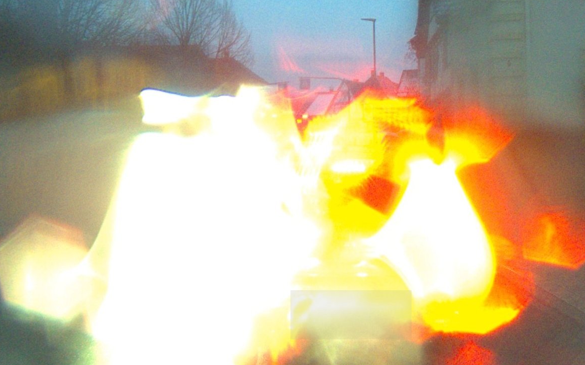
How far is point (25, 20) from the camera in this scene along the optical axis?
28773 millimetres

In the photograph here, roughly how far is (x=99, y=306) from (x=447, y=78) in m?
21.4

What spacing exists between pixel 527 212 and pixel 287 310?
35.2 feet

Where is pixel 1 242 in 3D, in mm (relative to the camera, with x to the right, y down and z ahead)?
(-4425, 863, 12605)

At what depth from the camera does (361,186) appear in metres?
5.33

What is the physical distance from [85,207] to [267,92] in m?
54.6

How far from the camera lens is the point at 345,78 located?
63.3 meters

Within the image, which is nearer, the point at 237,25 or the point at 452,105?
the point at 452,105

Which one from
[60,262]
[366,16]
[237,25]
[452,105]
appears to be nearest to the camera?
[366,16]

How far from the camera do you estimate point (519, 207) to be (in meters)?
14.9

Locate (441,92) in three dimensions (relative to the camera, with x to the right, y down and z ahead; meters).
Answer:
(5.43, -3.12, 29.37)

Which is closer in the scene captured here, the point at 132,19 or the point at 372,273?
the point at 372,273

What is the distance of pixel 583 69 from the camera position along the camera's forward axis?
1674 cm

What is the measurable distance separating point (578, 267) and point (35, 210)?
12.3 metres

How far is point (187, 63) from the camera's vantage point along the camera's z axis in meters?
45.8

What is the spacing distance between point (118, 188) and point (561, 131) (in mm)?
13627

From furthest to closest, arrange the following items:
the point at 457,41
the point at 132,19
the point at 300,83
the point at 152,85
the point at 300,83
the point at 152,85
the point at 132,19
the point at 457,41

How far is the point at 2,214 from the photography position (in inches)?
678

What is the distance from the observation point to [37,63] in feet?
93.0

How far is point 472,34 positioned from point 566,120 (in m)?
4.20

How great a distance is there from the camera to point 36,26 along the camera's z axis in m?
28.4

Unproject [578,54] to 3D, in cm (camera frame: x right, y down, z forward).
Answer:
(599, -255, 1670)

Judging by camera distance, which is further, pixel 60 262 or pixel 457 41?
pixel 457 41
